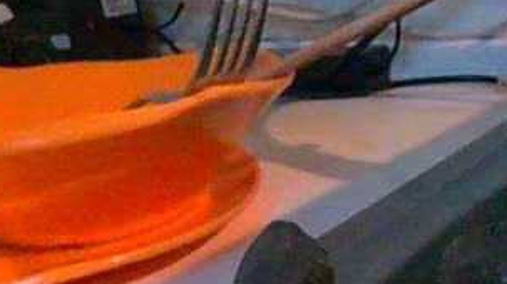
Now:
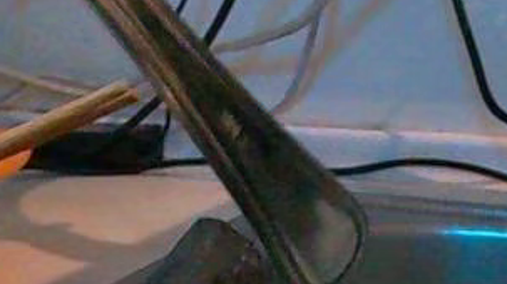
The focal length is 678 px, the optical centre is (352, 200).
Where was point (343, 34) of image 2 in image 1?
out of view
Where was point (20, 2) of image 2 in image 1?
out of view
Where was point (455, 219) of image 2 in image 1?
out of view
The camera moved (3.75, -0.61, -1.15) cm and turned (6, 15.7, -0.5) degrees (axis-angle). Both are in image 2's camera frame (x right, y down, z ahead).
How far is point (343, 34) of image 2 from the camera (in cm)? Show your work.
Match in image 1: out of view, so can't triangulate
Depth ≈ 49.6 cm
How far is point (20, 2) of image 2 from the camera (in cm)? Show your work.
Match in image 1: out of view, so can't triangulate
Depth ≈ 58.3 cm
